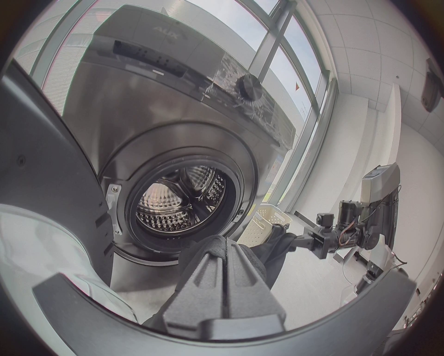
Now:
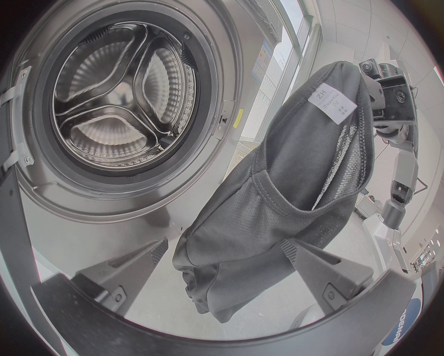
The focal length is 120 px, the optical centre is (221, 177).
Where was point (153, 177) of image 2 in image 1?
[190, 244]
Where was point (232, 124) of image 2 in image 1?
[246, 213]
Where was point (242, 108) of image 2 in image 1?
[255, 202]
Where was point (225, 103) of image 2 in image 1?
[243, 202]
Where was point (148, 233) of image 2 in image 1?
[174, 274]
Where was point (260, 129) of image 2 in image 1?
[277, 184]
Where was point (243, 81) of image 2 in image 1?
[257, 188]
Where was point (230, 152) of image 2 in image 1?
[243, 227]
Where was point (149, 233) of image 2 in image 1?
[175, 274]
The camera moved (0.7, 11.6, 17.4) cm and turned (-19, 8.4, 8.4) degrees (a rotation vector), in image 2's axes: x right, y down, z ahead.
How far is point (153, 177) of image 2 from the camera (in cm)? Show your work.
Same point in image 1: (190, 244)
Lens distortion: too large to triangulate
Estimated depth ≈ 23.6 cm
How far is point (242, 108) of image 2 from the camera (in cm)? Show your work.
Same point in image 1: (255, 202)
Lens distortion: too large to triangulate
Estimated depth ≈ 29.8 cm
